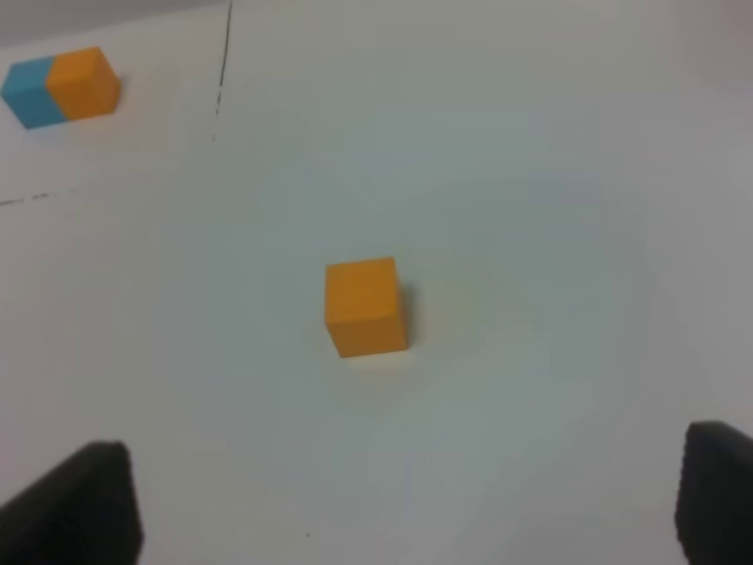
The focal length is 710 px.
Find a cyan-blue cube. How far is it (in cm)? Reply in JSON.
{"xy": [25, 93], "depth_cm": 48.5}
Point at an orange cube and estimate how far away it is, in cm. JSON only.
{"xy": [365, 317], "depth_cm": 32.9}
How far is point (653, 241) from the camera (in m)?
0.378
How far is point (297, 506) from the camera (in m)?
0.314
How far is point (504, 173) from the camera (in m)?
0.423
